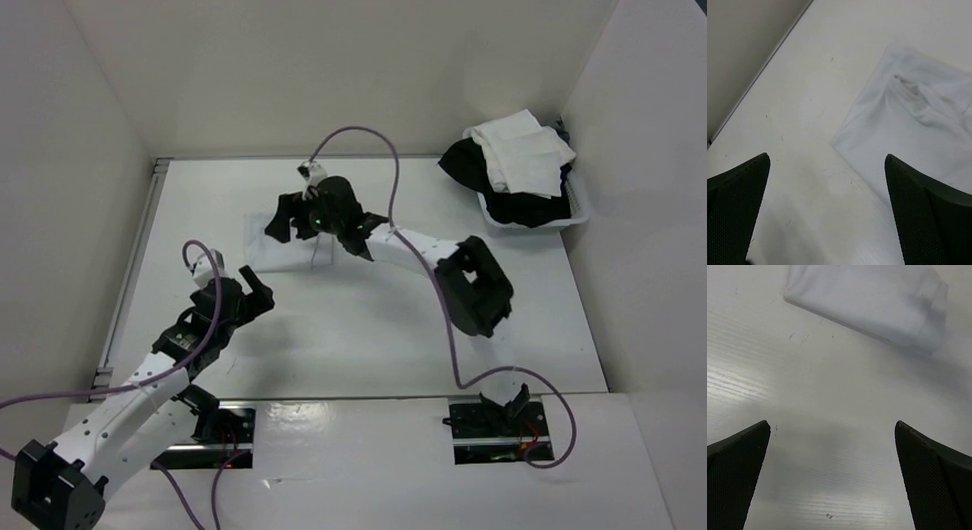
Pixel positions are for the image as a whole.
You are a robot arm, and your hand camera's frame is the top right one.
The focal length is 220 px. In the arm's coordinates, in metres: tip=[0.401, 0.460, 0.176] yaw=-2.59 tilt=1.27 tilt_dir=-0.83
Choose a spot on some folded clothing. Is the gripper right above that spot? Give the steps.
Folded clothing: pixel (923, 132)
Spot straight below the gripper: (894, 181)
Gap right in the picture ≈ 0.042 m
Gap up in the picture ≈ 0.057 m
Picture right, in the arm's axes = (cos(yaw), sin(yaw)) = (cos(-2.59), sin(-2.59)) = (-0.852, -0.524)
Picture up, in the arm's axes = (-sin(yaw), cos(yaw)) = (0.524, -0.852)
Move = gap right * picture right + gap up * picture up = 0.042 * (-0.852, -0.524) + 0.057 * (0.524, -0.852) = (-0.006, -0.071) m
New position = tip + move = (0.401, 0.460) + (-0.006, -0.071) = (0.395, 0.389) m
Distance to move = sqrt((-0.006)^2 + (-0.071)^2) = 0.071 m
Lined up (within 0.02 m)? 0.071 >= 0.02, so no
